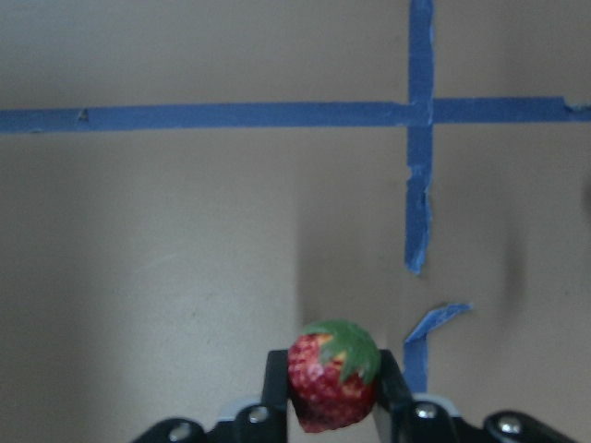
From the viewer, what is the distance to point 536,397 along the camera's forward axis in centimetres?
17.2

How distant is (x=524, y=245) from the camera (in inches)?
6.61

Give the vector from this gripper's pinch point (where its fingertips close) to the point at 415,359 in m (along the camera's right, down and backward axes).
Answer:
(0.036, -0.002, -0.014)

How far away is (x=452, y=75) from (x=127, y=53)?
13.0 centimetres

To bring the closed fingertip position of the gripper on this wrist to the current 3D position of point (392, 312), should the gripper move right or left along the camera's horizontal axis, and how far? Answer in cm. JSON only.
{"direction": "right", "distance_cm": 2.7}

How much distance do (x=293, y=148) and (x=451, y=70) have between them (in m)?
0.068

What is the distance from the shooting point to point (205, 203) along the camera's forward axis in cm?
17.7

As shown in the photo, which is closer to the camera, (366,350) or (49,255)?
(366,350)

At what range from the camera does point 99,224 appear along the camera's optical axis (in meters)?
0.181

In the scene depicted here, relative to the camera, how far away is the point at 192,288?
18.0 cm

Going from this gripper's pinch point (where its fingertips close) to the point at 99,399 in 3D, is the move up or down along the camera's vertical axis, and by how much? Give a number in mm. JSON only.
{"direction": "down", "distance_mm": 19}

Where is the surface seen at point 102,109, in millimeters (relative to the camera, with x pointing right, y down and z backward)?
(-80, -47, -177)

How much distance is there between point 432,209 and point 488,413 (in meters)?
0.086

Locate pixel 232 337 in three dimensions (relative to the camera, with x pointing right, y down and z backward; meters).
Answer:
(-0.027, 0.048, -0.180)

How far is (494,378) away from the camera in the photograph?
0.173 meters

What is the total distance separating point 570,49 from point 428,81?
0.054 metres

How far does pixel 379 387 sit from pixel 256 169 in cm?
9.3

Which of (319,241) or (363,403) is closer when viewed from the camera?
(363,403)

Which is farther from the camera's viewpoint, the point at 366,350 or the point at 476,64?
the point at 476,64

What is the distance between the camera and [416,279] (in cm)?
17.2

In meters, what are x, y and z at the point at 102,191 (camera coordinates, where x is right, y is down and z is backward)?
(-0.081, -0.013, -0.180)

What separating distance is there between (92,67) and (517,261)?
0.619 feet

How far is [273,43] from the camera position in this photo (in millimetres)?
170

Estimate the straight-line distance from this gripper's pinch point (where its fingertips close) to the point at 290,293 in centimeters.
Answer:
3.6

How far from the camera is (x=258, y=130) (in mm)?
173
